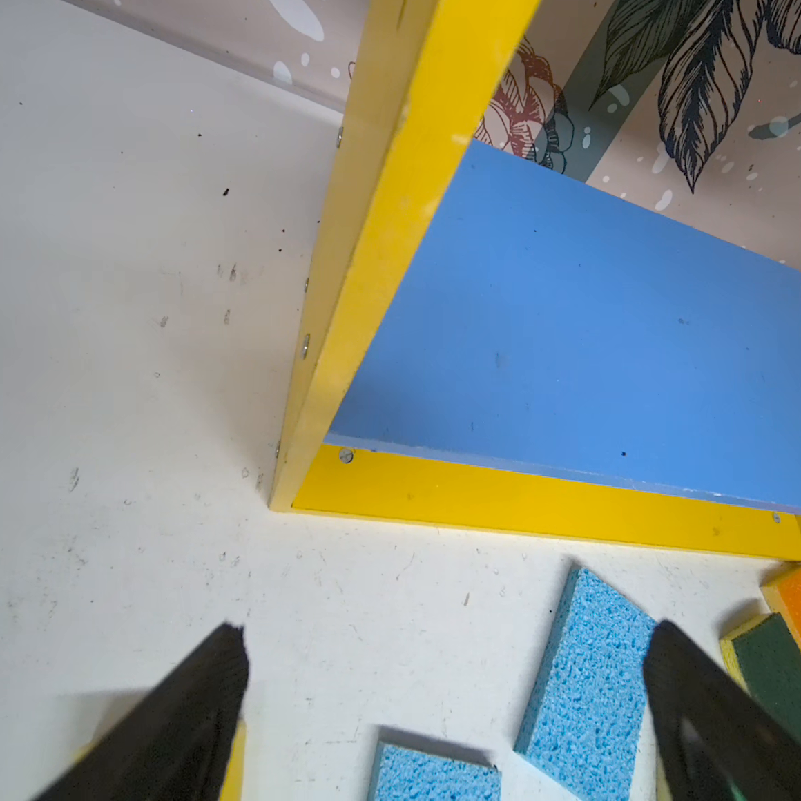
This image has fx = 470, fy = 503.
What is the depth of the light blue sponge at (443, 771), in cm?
28.2
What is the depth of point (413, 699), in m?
0.286
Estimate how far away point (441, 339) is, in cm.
22.4
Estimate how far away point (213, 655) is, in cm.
8.3
